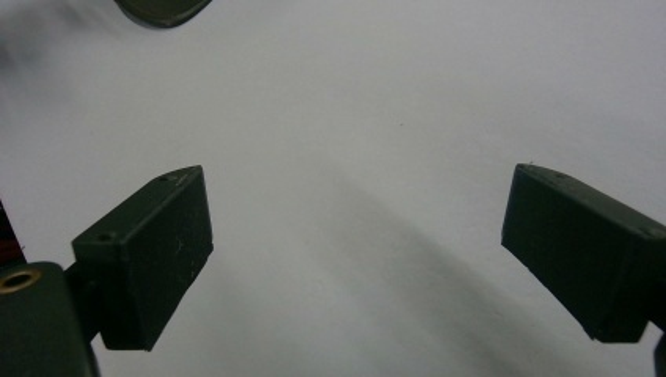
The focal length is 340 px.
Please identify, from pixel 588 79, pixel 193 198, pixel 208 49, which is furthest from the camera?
pixel 208 49

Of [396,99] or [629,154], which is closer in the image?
[629,154]

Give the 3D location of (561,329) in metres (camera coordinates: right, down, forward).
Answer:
(0.078, 0.048, 0.115)

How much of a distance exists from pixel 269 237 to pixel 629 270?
0.424 ft

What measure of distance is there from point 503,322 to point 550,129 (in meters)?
0.089

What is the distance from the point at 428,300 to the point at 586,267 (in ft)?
0.223

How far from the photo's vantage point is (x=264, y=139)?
7.50 inches

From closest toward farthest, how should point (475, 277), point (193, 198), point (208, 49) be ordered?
point (193, 198) → point (475, 277) → point (208, 49)

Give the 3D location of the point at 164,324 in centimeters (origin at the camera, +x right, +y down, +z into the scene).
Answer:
(-3.7, 3.0, 7.5)

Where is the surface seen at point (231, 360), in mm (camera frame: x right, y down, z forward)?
(-41, 69, 137)

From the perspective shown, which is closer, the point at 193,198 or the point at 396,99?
the point at 193,198

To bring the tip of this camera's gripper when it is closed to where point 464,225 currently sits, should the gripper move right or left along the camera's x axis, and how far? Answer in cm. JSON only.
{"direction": "right", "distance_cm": 4.5}

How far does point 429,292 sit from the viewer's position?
0.431 ft

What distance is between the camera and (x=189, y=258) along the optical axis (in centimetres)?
8.7

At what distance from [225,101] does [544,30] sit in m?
0.185

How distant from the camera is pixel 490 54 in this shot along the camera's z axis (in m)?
0.182

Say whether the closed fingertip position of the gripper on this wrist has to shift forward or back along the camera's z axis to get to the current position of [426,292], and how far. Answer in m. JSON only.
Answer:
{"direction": "forward", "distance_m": 0.019}

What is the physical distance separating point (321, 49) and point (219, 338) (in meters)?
0.173

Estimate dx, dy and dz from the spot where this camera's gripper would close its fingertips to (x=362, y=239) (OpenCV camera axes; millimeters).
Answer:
(4, 16, 36)

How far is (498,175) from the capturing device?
147 millimetres

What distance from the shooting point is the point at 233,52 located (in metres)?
0.236

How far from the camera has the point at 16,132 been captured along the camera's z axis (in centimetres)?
25.1

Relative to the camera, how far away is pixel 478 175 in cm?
15.0

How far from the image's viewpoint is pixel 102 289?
0.065 m

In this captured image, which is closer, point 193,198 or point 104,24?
point 193,198

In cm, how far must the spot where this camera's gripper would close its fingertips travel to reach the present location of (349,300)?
4.6
